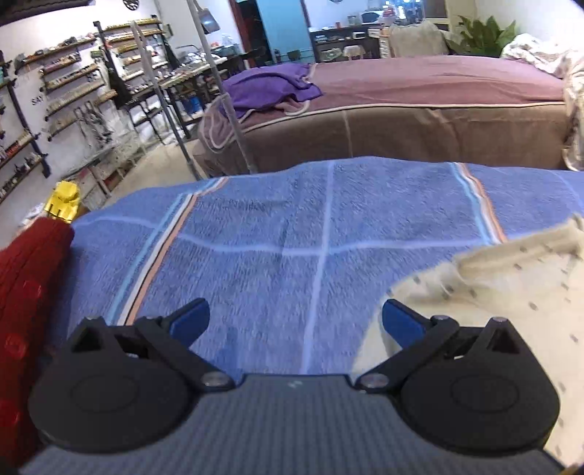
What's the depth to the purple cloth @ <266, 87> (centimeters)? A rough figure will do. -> The purple cloth @ <266, 87> sits about 60 centimeters away.
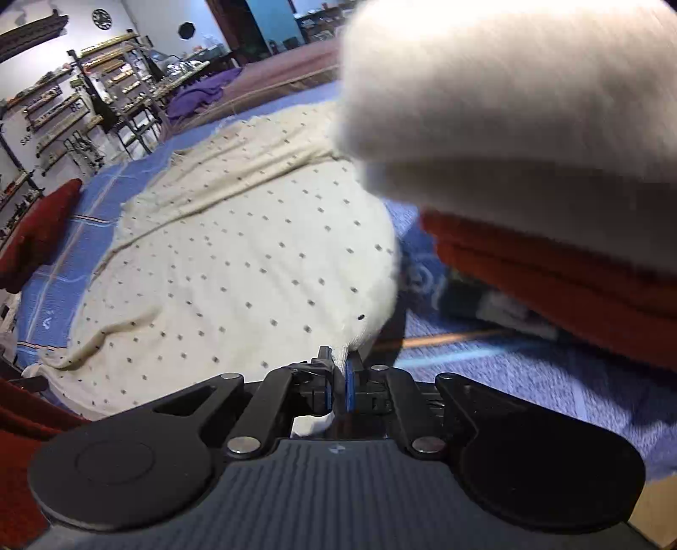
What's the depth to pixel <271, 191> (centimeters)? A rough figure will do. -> Pixel <271, 191> sits about 37 centimeters away.
